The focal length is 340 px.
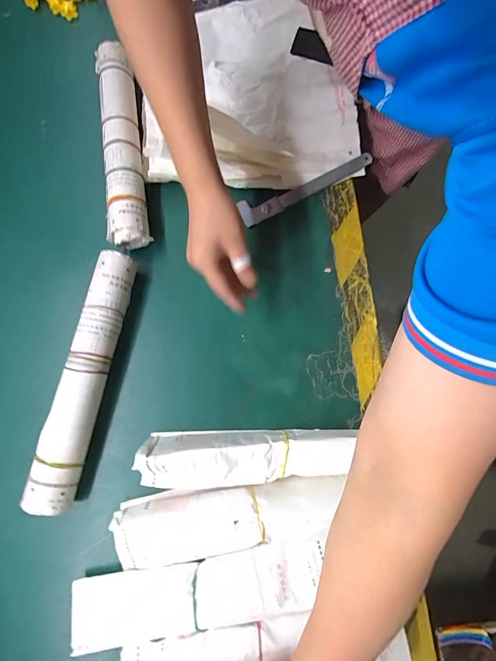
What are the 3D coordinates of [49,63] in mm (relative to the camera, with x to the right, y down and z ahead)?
(-338, -455, 580)

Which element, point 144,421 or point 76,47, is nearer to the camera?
point 144,421

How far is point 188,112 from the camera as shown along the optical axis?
0.32m

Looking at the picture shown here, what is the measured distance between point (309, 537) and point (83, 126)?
73.8cm

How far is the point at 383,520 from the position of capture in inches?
8.23

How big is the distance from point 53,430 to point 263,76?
556mm

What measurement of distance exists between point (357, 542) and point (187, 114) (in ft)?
1.23

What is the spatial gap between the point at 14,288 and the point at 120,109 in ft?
1.12

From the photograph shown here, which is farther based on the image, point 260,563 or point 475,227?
point 260,563

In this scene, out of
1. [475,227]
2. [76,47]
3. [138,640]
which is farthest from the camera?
[76,47]

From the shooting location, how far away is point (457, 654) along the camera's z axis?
36.7 cm

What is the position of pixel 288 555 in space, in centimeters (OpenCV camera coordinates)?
(4.3, 23.6, 35.6)

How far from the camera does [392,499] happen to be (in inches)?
8.05

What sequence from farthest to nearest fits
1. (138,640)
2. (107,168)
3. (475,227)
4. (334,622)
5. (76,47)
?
(76,47) > (107,168) > (138,640) > (334,622) > (475,227)

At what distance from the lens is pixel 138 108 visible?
0.51 m

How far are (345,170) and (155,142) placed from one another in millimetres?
271

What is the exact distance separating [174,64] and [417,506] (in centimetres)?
39.7

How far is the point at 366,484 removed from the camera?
0.730 feet

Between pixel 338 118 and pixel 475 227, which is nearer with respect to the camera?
pixel 475 227

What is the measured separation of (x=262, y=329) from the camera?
17.70 inches

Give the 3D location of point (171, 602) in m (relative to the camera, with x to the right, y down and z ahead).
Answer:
(-0.081, 0.289, 0.361)

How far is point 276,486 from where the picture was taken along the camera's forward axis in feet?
1.23

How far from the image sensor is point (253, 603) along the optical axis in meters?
0.34
